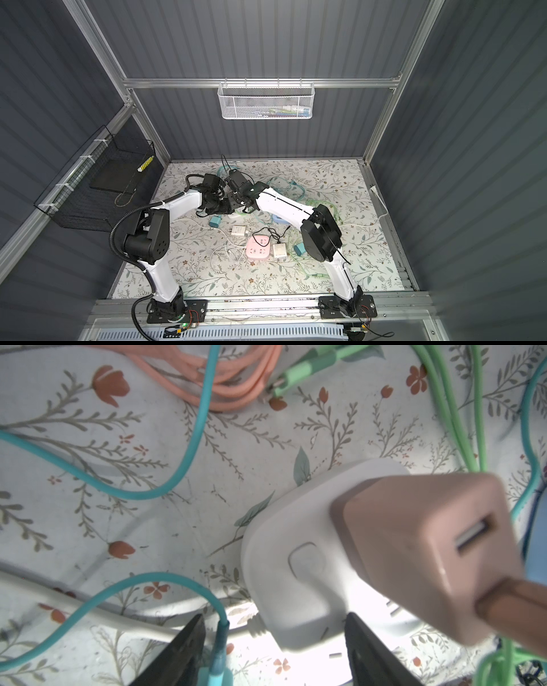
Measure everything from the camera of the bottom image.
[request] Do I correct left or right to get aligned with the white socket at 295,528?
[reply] Right
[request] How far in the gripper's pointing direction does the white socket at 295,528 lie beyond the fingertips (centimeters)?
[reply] 1.3 cm
